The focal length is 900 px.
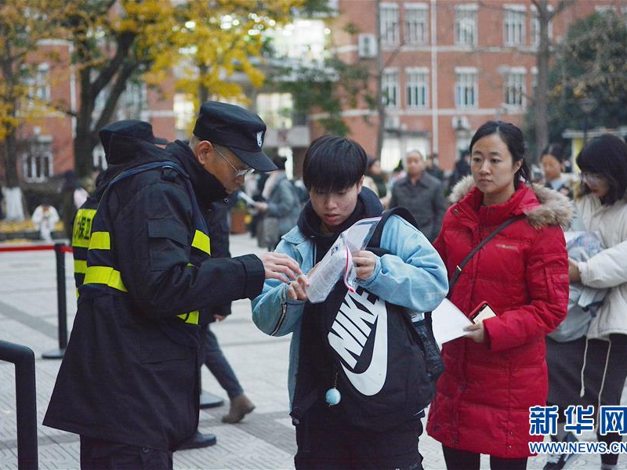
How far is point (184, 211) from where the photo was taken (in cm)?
273

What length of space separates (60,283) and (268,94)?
41.4m

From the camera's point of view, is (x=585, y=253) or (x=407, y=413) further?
(x=585, y=253)

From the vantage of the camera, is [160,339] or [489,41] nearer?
[160,339]

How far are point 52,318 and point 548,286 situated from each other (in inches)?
319

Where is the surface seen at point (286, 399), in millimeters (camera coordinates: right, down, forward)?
(-205, 1251, 6857)

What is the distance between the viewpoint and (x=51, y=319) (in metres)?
10.5

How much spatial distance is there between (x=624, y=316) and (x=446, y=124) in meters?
44.0

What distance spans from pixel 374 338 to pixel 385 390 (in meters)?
0.17

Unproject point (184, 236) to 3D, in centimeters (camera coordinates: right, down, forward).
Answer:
(-39, 1, 271)

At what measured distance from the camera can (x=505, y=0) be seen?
1717 inches

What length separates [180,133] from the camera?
49704mm

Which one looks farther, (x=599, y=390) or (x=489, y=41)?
(x=489, y=41)

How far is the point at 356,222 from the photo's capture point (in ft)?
9.82

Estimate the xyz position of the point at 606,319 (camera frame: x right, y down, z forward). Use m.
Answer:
(1.52, 0.44, 4.71)

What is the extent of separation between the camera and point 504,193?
3.76m

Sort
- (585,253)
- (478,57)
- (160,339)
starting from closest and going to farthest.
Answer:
(160,339), (585,253), (478,57)

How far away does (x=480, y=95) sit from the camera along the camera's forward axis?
47799 mm

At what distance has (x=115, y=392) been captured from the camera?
8.87ft

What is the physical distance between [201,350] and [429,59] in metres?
45.5

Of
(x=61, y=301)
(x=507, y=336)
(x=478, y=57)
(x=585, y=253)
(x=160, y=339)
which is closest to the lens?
(x=160, y=339)

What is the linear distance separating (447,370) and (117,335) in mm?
1604

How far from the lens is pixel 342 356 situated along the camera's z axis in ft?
9.53
